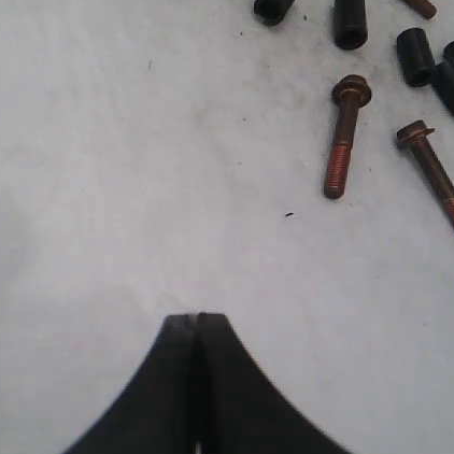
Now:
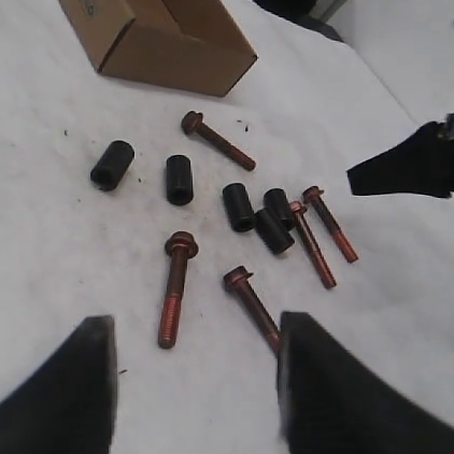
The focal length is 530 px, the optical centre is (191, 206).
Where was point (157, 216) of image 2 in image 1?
[323, 60]
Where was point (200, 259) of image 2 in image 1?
[370, 111]
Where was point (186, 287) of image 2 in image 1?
[354, 139]
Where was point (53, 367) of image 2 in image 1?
on the gripper
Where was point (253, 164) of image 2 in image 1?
[433, 10]
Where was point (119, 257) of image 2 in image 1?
[283, 99]
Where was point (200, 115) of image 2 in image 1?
out of view
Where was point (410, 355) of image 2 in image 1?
out of view
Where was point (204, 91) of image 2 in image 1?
out of view
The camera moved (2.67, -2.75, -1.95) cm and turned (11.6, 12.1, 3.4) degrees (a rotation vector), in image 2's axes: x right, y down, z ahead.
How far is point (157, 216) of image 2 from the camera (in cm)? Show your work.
Same point in image 1: (323, 60)
Lens distortion: small
Without the rotation = (323, 60) rotated by (-11.6, -12.1, -3.4) degrees = (200, 170)
Parallax in y = 170 − 216 = -46 px
Pixels from centre = 170 − 206 = -36 px
Depth = (focal length × move down − pixels from centre × move ahead) ÷ parallax = (530 × (-2.75) − (-36) × (-1.95)) ÷ (-46) = (-1457.5 − 70.2) ÷ (-46) = -1527.7 ÷ (-46) = 33.2 cm
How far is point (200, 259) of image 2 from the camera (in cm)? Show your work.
Same point in image 1: (370, 111)
Lens distortion: small
Without the rotation = (370, 111) rotated by (-11.6, -12.1, -3.4) degrees = (247, 215)
Parallax in x = 247 − 200 = 47 px
Pixels from centre = 247 − 191 = 56 px
Depth = (focal length × move right − pixels from centre × move ahead) ÷ parallax = (530 × 2.67 − 56 × (-1.95)) ÷ 47 = (1415.1 − (-109.2)) ÷ 47 = 1524.3 ÷ 47 = 32.4 cm
